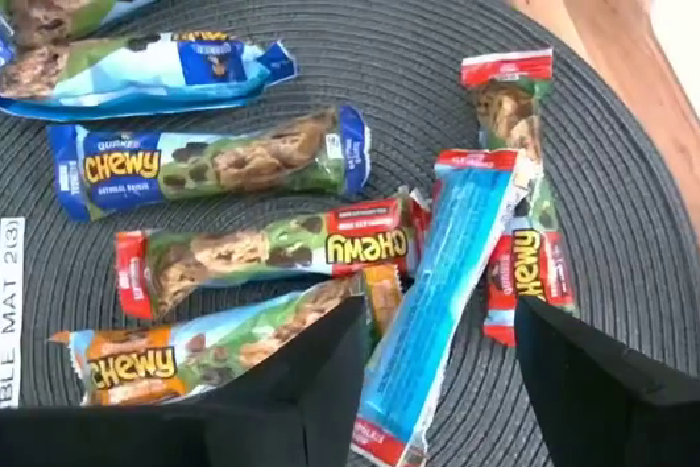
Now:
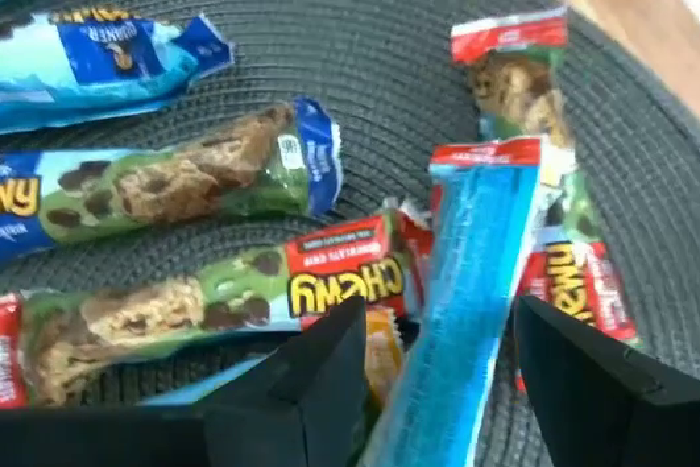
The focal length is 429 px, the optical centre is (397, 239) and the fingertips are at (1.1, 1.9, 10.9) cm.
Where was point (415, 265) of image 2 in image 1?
[417, 236]
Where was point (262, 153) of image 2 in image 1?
[313, 146]
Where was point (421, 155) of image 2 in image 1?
[431, 155]
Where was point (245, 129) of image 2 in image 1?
[302, 127]
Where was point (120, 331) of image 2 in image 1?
[215, 260]
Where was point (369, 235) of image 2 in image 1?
[385, 212]
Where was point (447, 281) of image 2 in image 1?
[436, 249]
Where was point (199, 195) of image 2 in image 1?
[267, 173]
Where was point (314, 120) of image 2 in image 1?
[352, 123]
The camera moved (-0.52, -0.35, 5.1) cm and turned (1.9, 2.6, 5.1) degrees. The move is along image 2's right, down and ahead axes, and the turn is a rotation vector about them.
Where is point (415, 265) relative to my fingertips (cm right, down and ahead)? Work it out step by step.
Match in image 1: (417, 236)
Lens distortion: small
With the camera's turn undone = (417, 236) rotated by (-1.9, -2.6, -5.1) degrees = (398, 249)
Shift in x = 398 − 415 = -17 px
Pixels from centre = 398 − 397 = 1 px
Depth = (focal length × move right − pixels from centre × move ahead) ÷ shift = (429 × (-0.52) − 1 × 5.1) ÷ (-17) = (-223.08 − 5.1) ÷ (-17) = -228.18 ÷ (-17) = 13.4 cm
Right of the camera = (x − centre x) × depth ÷ focal length = (415 − 397) × 13.4 ÷ 429 = 0.6 cm
Down from the camera = (y − centre y) × depth ÷ focal length = (265 − 239) × 13.4 ÷ 429 = 0.8 cm
Offset = (right, down, depth) − fingertips = (0.6, 0.8, 13.4) − (1.1, 1.9, 10.9) = (-0.5, -1.1, 2.5) cm
Between the fingers? no
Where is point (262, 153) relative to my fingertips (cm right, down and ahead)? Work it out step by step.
Match in image 1: (313, 146)
Lens distortion: small
With the camera's turn undone = (313, 146) rotated by (-1.9, -2.6, -5.1) degrees = (286, 169)
Shift in x = 286 − 262 = 24 px
Pixels from centre = 286 − 397 = -111 px
Depth = (focal length × move right − pixels from centre × move ahead) ÷ shift = (429 × (-0.52) − (-111) × 5.1) ÷ 24 = (-223.08 − (-566.1)) ÷ 24 = 343.02 ÷ 24 = 14.3 cm
Right of the camera = (x − centre x) × depth ÷ focal length = (262 − 397) × 14.3 ÷ 429 = -4.5 cm
Down from the camera = (y − centre y) × depth ÷ focal length = (153 − 239) × 14.3 ÷ 429 = -2.9 cm
Offset = (right, down, depth) − fingertips = (-4.5, -2.9, 14.3) − (1.1, 1.9, 10.9) = (-5.6, -4.8, 3.4) cm
Between the fingers? no
